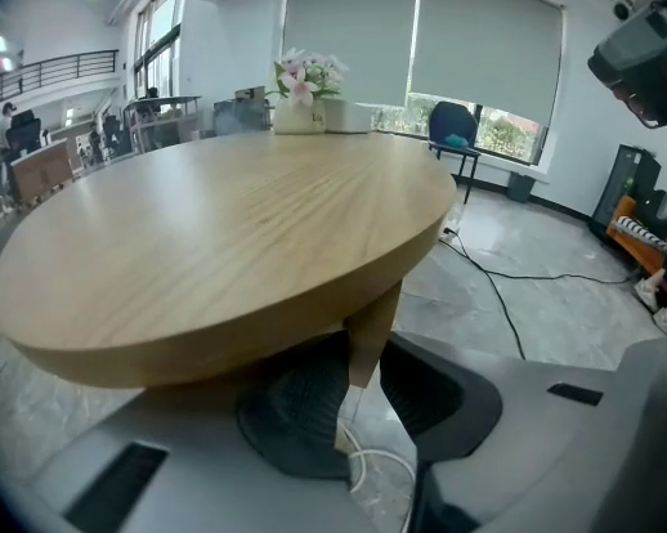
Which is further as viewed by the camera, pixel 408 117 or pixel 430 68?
pixel 408 117

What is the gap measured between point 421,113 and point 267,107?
197.4 cm

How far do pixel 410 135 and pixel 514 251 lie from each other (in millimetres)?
1930

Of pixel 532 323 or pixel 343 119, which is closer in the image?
pixel 343 119

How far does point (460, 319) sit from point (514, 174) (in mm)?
2161

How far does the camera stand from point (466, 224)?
3.399 ft

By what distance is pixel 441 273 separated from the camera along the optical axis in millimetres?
698

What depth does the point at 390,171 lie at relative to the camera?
0.107 m

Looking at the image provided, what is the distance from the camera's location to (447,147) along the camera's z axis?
3.725 feet

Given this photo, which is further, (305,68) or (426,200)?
(305,68)

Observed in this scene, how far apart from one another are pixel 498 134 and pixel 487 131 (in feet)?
0.504

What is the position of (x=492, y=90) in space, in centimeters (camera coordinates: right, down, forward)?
(168.1, -188.3, 115.8)

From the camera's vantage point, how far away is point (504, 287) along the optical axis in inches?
24.22

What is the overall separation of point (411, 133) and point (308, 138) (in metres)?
2.389

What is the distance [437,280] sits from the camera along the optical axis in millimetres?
672

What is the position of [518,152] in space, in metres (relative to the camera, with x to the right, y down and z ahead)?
(2.208, -1.332, 1.465)

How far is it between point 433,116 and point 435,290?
1614 mm

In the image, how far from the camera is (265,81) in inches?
75.49

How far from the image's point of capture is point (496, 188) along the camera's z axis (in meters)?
1.665

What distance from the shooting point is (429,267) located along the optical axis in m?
0.731

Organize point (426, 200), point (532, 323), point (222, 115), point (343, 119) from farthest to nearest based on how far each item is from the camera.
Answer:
point (222, 115), point (532, 323), point (343, 119), point (426, 200)

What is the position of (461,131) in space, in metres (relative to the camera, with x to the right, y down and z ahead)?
(1.091, -1.155, 1.213)

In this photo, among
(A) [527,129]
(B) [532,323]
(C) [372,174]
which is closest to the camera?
(C) [372,174]
